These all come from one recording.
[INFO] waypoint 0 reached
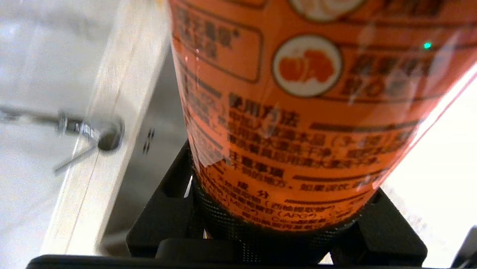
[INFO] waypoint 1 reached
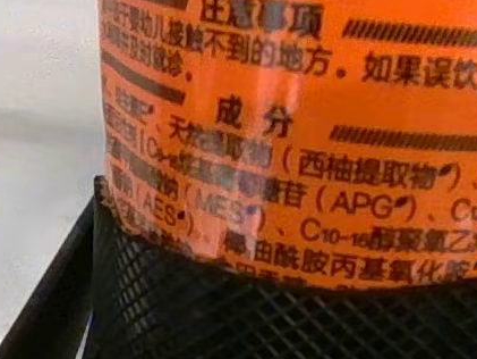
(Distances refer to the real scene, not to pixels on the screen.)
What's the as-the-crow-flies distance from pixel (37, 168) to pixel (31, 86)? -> About 5.5cm.
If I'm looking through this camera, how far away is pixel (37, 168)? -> About 45.5cm.
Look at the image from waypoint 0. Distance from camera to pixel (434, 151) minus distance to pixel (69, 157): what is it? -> About -24.2cm.
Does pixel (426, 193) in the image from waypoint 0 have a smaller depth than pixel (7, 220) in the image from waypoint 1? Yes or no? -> Yes.
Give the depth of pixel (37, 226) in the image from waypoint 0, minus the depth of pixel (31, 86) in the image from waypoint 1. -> 7.4cm.
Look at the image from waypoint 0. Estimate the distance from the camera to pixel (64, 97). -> About 44.4cm.
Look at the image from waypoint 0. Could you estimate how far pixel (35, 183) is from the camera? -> About 46.6cm.
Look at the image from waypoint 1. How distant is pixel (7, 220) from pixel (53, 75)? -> About 10.5cm.
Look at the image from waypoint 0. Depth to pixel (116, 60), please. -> About 48.6cm.
